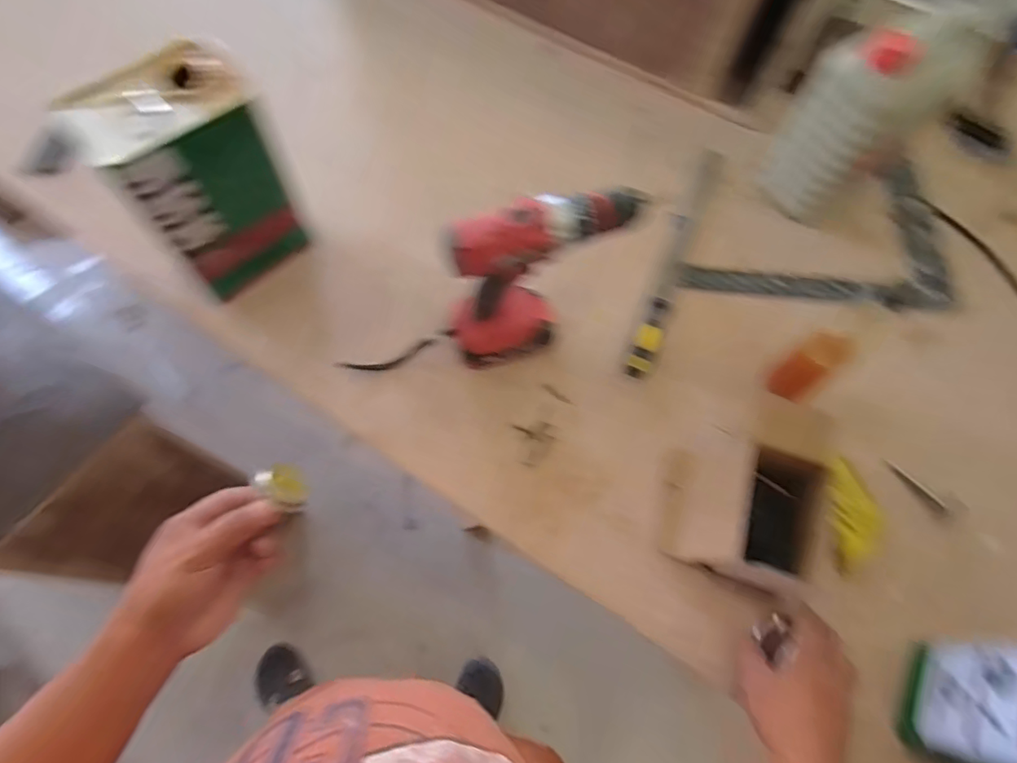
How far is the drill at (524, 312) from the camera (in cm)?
57.4
